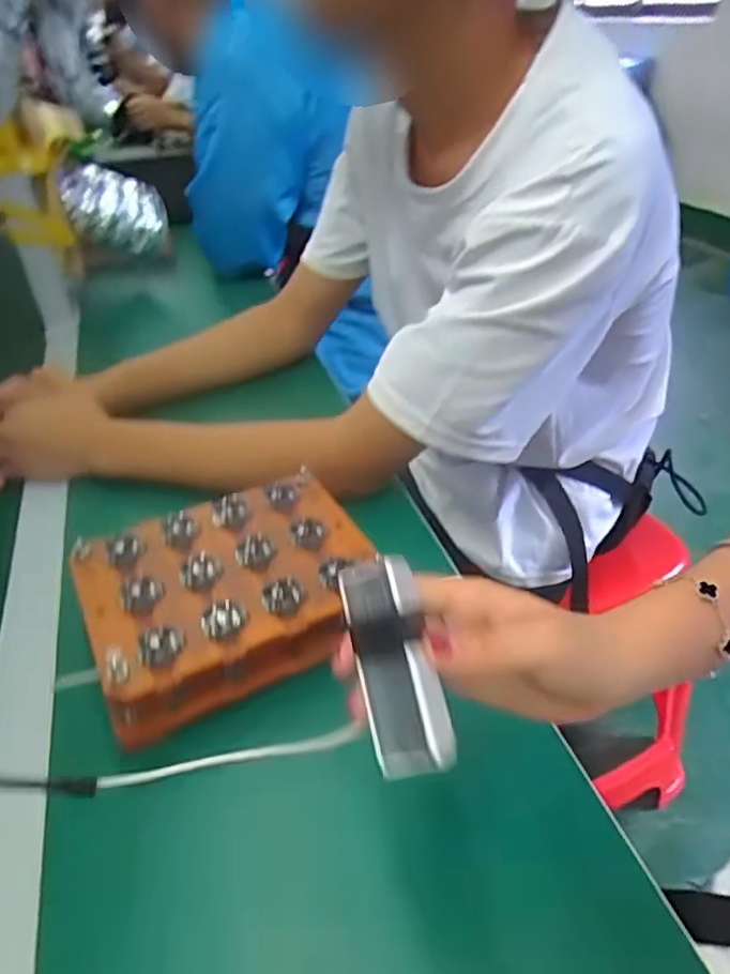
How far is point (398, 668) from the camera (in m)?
0.261
